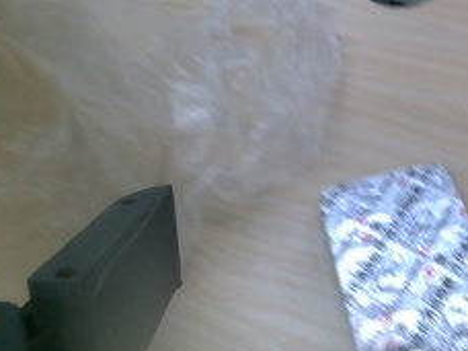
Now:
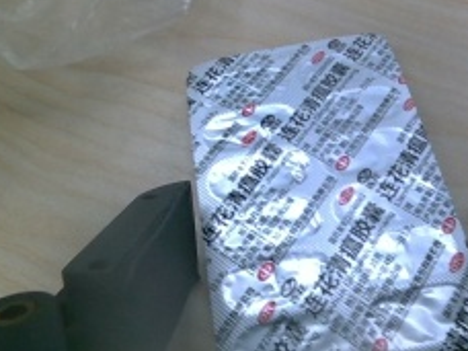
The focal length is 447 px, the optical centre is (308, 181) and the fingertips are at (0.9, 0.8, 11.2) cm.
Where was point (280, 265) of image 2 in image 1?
[393, 316]
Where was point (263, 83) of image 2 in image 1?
[369, 201]
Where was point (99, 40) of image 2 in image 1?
[264, 178]
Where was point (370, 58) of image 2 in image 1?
[434, 181]
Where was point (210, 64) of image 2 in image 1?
[332, 188]
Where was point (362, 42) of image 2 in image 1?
[428, 169]
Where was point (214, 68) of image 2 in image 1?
[335, 191]
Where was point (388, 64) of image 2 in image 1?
[447, 184]
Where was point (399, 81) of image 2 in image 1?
[455, 195]
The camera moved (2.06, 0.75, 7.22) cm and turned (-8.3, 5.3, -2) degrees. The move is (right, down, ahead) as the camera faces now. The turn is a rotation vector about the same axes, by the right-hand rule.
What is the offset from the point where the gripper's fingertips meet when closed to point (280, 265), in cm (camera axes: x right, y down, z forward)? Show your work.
In image 1: (393, 316)
Lens distortion: small
With the camera's turn undone = (393, 316) rotated by (8.3, -5.3, 2) degrees = (345, 249)
Disparity in x = 345 - 280 = 65 px
Pixels from centre = 345 - 308 = 37 px
Depth = (focal length * move right - pixels from centre * move ahead) / disparity = (447 * 2.06 - 37 * 7.22) / 65 = (920.82 - 267.14) / 65 = 653.68 / 65 = 10.1 cm
Right of the camera = (x - centre x) * depth / focal length = (280 - 308) * 10.1 / 447 = -0.6 cm
Down from the camera = (y - centre y) * depth / focal length = (265 - 181) * 10.1 / 447 = 1.9 cm
From the fingertips = (right, down, depth) - fingertips = (-0.6, 1.9, 10.1) - (0.9, 0.8, 11.2) = (-1.5, 1.1, -1.1) cm
Between the fingers? yes
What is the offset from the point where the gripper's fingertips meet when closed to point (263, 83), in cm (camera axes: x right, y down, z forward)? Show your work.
In image 1: (369, 201)
Lens distortion: small
With the camera's turn undone = (369, 201) rotated by (8.3, -5.3, 2) degrees = (328, 138)
Disparity in x = 328 - 263 = 65 px
Pixels from centre = 328 - 308 = 20 px
Depth = (focal length * move right - pixels from centre * move ahead) / disparity = (447 * 2.06 - 20 * 7.22) / 65 = (920.82 - 144.4) / 65 = 776.42 / 65 = 11.9 cm
Right of the camera = (x - centre x) * depth / focal length = (263 - 308) * 11.9 / 447 = -1.2 cm
Down from the camera = (y - centre y) * depth / focal length = (83 - 181) * 11.9 / 447 = -2.6 cm
From the fingertips = (right, down, depth) - fingertips = (-1.2, -2.6, 11.9) - (0.9, 0.8, 11.2) = (-2.1, -3.4, 0.7) cm
Between the fingers? no
